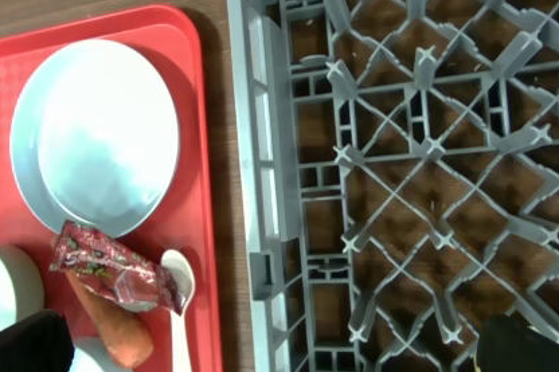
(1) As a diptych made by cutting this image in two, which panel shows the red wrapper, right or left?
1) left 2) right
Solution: 1) left
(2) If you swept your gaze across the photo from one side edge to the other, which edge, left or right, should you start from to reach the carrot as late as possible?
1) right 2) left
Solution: 1) right
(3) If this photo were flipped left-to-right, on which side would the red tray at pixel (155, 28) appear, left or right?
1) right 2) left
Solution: 1) right
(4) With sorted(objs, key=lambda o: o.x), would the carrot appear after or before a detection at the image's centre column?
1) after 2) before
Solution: 2) before
